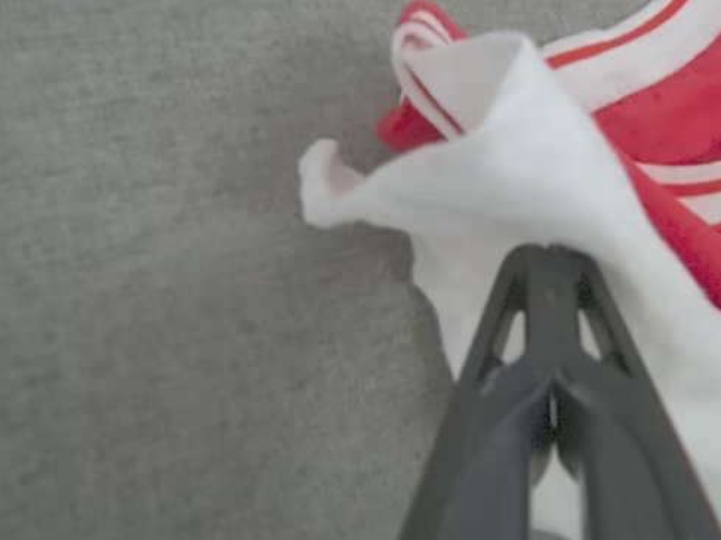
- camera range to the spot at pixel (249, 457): 147 mm.
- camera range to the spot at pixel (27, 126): 159 mm.
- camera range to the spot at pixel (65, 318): 150 mm.
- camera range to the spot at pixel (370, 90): 176 mm.
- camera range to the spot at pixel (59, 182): 157 mm.
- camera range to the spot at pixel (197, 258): 156 mm.
